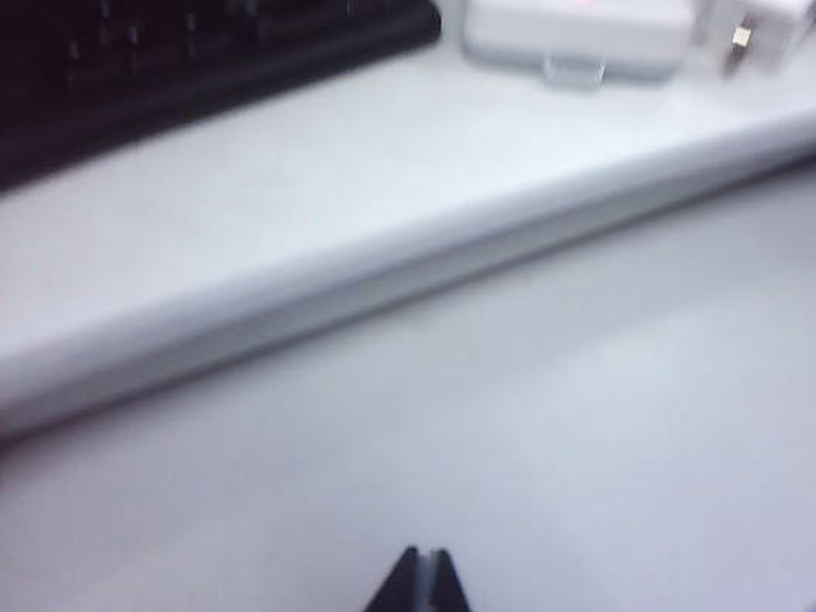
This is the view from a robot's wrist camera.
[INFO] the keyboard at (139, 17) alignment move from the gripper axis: left by 109mm, up by 41mm
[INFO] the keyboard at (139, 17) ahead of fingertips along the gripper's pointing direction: 177mm
